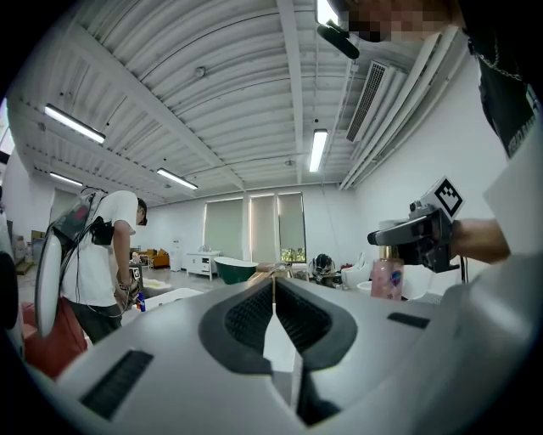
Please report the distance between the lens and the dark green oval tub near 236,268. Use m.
2.94 m
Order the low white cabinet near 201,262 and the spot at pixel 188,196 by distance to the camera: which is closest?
the low white cabinet near 201,262
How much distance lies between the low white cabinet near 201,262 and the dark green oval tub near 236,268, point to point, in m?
1.32 m
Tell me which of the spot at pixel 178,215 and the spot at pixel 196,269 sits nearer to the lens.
the spot at pixel 196,269
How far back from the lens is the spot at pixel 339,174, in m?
3.22 m
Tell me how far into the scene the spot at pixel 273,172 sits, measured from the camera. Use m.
3.26 m
